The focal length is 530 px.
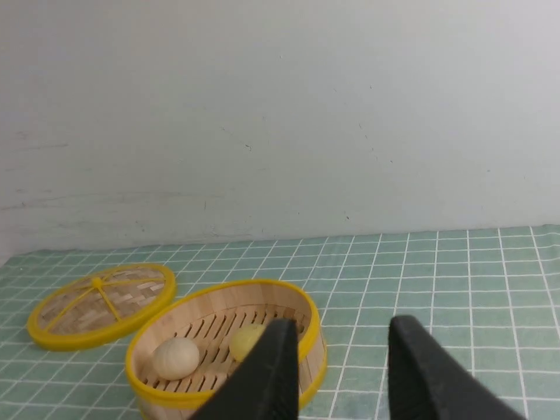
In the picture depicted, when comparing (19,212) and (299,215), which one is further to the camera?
(19,212)

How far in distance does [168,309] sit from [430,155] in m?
0.465

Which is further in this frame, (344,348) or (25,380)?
(25,380)

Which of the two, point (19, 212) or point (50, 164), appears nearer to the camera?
point (50, 164)

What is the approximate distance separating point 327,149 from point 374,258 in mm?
199

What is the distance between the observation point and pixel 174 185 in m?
1.008

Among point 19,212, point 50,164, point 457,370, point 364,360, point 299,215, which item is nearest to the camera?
point 457,370

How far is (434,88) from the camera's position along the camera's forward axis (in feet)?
2.593

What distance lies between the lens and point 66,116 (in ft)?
3.281

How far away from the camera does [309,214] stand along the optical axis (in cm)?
95.6

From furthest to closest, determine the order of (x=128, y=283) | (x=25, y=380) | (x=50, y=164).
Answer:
(x=50, y=164)
(x=128, y=283)
(x=25, y=380)

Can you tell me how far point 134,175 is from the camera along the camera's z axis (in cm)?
102.3

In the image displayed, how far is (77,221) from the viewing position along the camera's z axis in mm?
1115

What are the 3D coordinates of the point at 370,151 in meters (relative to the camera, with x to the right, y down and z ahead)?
(0.149, -0.097, 0.866)

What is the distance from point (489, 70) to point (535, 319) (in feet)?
1.189

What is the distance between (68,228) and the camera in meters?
1.130

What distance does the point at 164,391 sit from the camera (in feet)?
1.786

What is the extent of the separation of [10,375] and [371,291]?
1.668ft

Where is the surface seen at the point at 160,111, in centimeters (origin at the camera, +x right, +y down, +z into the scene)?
(-20.6, -17.0, 94.2)

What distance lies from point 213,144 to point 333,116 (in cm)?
22.5

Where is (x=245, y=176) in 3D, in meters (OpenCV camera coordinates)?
(-0.061, -0.060, 0.957)

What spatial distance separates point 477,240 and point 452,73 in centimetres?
26.5

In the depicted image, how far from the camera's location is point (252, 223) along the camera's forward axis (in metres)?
1.000
